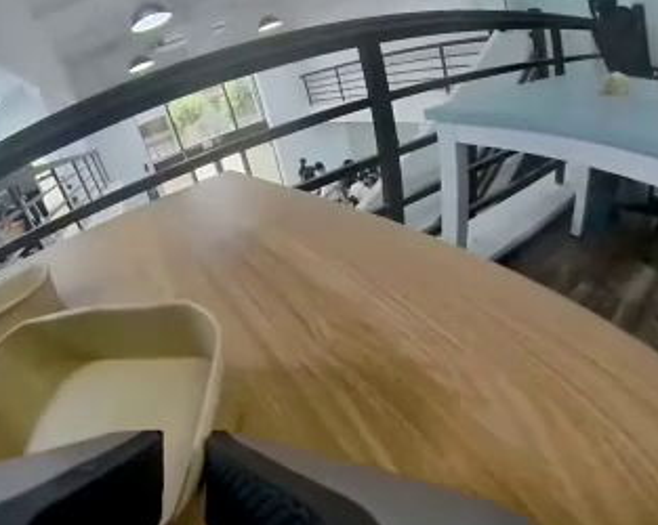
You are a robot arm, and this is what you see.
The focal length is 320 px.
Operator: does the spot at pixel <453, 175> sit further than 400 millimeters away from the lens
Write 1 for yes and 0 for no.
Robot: 1
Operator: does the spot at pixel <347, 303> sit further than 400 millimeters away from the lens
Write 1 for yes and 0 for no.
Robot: 0
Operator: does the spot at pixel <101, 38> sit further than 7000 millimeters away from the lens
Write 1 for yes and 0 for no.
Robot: 0
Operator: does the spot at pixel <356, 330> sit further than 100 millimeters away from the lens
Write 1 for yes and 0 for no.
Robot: 1
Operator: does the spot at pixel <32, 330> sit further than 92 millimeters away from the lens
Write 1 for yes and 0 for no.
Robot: 1
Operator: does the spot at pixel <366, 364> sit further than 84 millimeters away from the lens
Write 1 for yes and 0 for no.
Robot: 1
